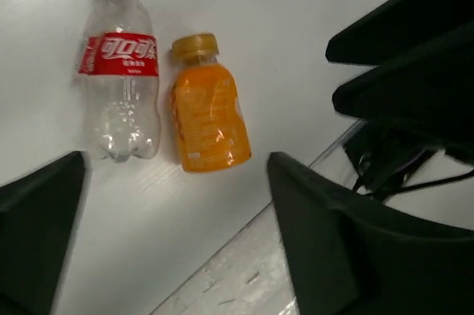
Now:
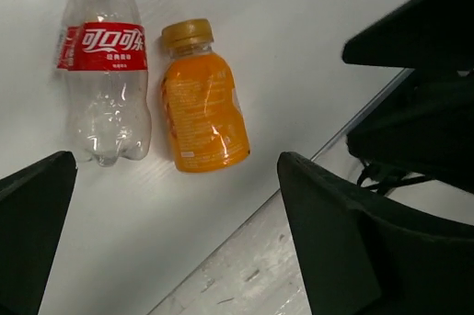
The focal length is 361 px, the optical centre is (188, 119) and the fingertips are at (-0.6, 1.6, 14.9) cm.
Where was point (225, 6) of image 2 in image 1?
[230, 23]
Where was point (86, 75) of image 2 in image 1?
[104, 80]
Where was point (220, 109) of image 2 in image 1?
[224, 114]
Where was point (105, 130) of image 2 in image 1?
[119, 130]
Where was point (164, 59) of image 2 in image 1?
[173, 69]
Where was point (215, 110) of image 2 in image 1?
[220, 115]
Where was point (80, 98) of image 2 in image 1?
[98, 100]
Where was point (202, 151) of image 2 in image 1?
[207, 151]
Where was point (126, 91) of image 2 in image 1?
[139, 95]
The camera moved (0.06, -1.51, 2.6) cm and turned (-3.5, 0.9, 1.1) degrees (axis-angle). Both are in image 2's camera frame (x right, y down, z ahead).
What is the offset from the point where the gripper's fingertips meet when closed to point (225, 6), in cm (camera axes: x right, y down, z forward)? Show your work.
Match in image 1: (230, 23)
Lens distortion: small
Without the rotation = (230, 23) rotated by (3.5, -0.9, -1.1) degrees = (223, -2)
Shift in y = -2 - 6 = -8 px, too small to triangulate
Depth: about 31.9 cm
Right of the camera = (x - centre x) * depth / focal length = (225 - 188) * 31.9 / 361 = 3.3 cm
Down from the camera = (y - centre y) * depth / focal length = (6 - 119) * 31.9 / 361 = -10.0 cm
Offset = (right, down, depth) - fingertips = (3.3, -10.0, 31.9) - (-0.6, 1.6, 14.9) = (3.9, -11.6, 17.0) cm
Is that point where the fingertips would close? no
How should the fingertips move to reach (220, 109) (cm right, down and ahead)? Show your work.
Match in image 1: (224, 114)
Lens distortion: small
Without the rotation = (224, 114) rotated by (3.5, -0.9, -1.1) degrees = (218, 91)
Shift in y = 91 - 109 = -18 px
Pixels from centre = 91 - 119 = -28 px
Depth = (focal length * move down - pixels from centre * move ahead) / shift = (361 * (-1.51) - (-28) * 2.6) / (-18) = (-545.11 - (-72.8)) / (-18) = -472.31 / (-18) = 26.2 cm
Right of the camera = (x - centre x) * depth / focal length = (220 - 188) * 26.2 / 361 = 2.3 cm
Down from the camera = (y - centre y) * depth / focal length = (109 - 119) * 26.2 / 361 = -0.7 cm
Offset = (right, down, depth) - fingertips = (2.3, -0.7, 26.2) - (-0.6, 1.6, 14.9) = (2.9, -2.3, 11.3) cm
Is that point where the fingertips would close? no
